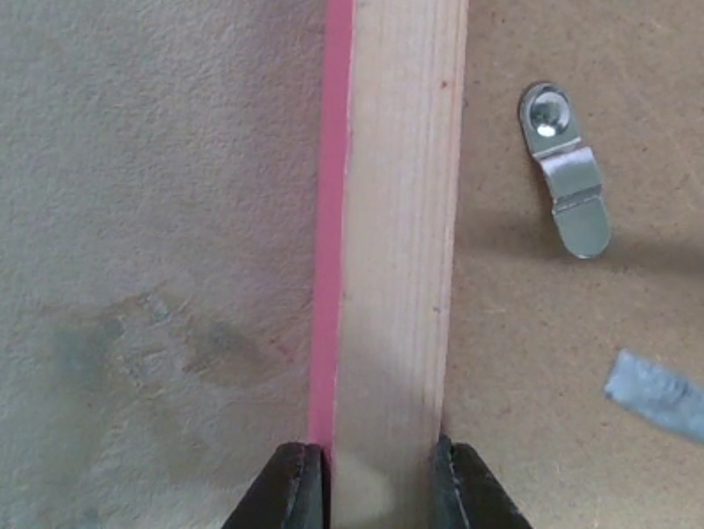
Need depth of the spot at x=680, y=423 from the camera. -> 107 mm
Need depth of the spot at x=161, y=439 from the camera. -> 102 mm
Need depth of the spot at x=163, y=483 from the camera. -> 103 mm
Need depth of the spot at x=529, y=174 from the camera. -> 95 mm
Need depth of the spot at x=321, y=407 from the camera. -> 97 mm
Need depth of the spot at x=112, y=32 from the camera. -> 91 mm
